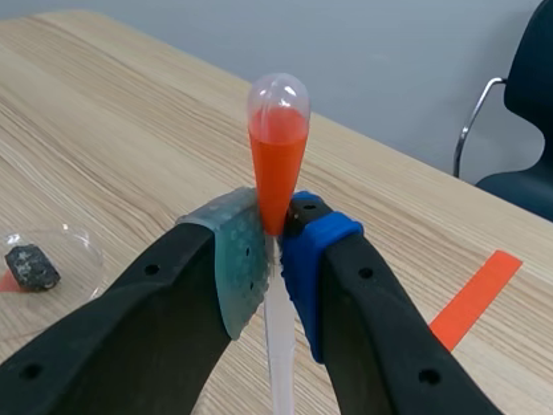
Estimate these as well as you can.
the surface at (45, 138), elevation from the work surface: 0 millimetres
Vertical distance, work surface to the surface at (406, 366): 181 millimetres
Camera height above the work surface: 235 millimetres
